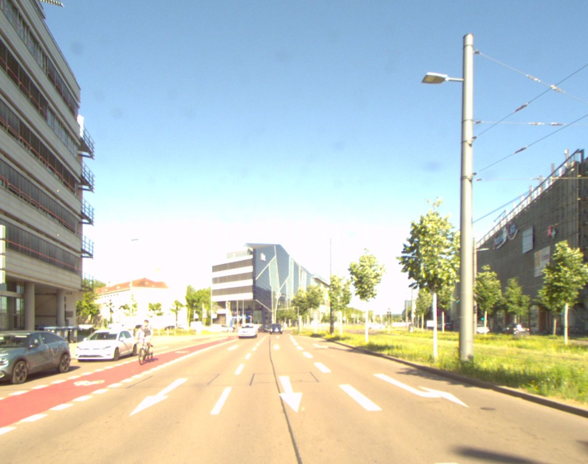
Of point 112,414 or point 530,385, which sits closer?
point 112,414

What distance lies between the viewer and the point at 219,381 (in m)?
11.8

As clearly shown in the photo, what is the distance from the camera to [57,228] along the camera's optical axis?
30.7 metres

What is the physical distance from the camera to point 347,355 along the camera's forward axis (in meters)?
20.4

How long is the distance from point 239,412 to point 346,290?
3180 cm

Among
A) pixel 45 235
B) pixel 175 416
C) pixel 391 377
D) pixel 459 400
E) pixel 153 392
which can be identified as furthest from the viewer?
pixel 45 235

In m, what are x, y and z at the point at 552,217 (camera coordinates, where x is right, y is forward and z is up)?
(41.08, 74.66, 1.43)

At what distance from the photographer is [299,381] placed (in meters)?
11.5

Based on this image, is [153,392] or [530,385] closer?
[530,385]

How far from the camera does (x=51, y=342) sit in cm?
1314

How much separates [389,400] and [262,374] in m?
5.67

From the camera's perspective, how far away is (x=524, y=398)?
825 cm

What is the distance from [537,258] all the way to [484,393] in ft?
240

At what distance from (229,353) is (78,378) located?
412 inches

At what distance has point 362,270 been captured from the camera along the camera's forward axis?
27.3 metres

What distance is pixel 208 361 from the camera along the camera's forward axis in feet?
59.5

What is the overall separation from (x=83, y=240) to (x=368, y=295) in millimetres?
28417

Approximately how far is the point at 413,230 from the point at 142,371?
11384mm

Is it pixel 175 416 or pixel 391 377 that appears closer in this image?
pixel 175 416

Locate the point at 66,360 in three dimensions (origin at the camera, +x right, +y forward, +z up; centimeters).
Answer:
(-791, 1361, -436)

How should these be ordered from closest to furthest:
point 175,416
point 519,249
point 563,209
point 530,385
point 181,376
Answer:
point 175,416 < point 530,385 < point 181,376 < point 563,209 < point 519,249

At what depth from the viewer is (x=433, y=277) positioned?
51.3 feet

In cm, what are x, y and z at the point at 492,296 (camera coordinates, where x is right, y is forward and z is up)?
(1709, 3830, -584)
